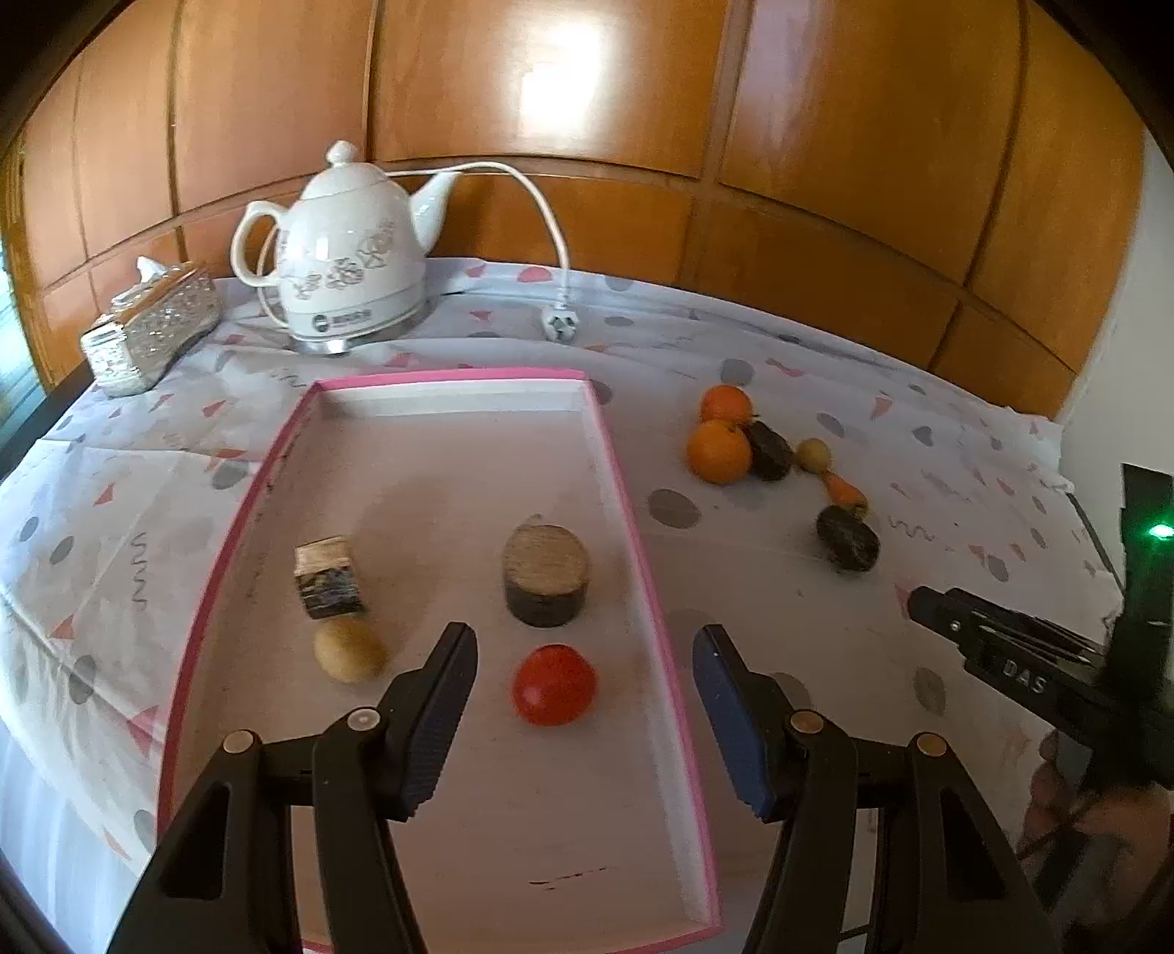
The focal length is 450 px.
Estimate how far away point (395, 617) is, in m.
0.178
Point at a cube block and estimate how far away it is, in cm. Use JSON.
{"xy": [329, 580], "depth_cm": 15.4}
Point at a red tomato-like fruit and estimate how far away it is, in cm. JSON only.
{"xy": [555, 685], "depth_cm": 14.3}
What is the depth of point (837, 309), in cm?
45.1
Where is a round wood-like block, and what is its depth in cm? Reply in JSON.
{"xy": [547, 584], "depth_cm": 17.0}
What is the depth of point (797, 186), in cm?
35.6
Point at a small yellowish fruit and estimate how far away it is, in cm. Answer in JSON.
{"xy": [351, 650], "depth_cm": 14.4}
